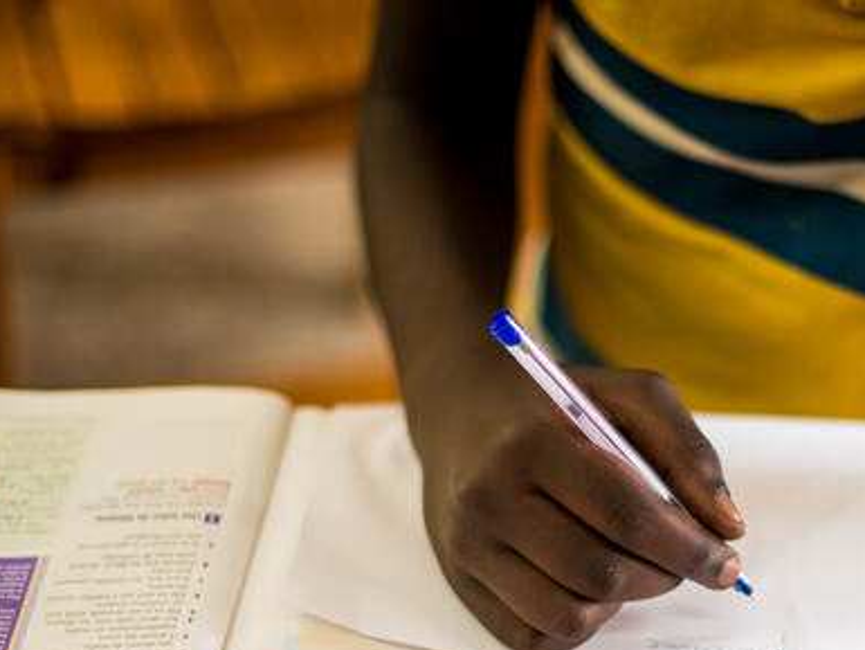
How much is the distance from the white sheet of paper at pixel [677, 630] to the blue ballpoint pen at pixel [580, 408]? 7.8 cm
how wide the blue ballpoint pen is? 0.8 cm
